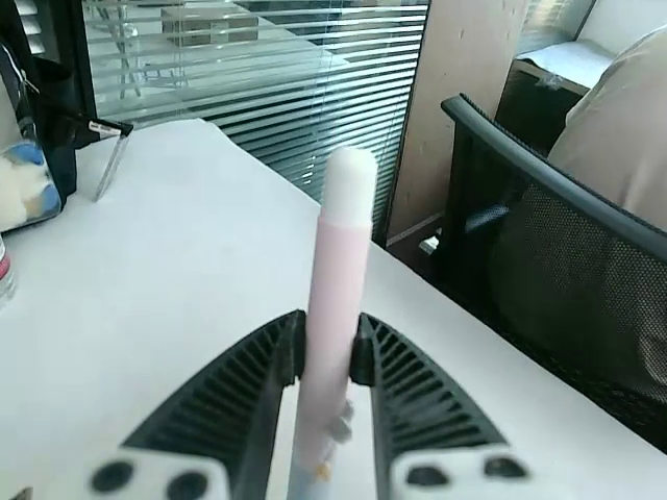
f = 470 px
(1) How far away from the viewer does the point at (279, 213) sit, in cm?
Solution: The point at (279, 213) sits 61.1 centimetres from the camera.
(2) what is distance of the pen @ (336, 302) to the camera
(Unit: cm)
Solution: The pen @ (336, 302) is at a depth of 12.3 centimetres.
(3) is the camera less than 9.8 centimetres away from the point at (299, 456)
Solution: No.
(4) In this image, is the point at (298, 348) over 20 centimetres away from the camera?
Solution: No.
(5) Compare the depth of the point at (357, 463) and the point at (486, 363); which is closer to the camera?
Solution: Depth-wise, of the point at (357, 463) and the point at (486, 363), the nearer is the point at (357, 463).
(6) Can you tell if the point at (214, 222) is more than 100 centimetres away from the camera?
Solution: No.
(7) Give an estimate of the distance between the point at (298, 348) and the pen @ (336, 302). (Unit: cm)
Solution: The distance of the point at (298, 348) from the pen @ (336, 302) is about 1.5 centimetres.
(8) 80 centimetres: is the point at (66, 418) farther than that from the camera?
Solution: No.
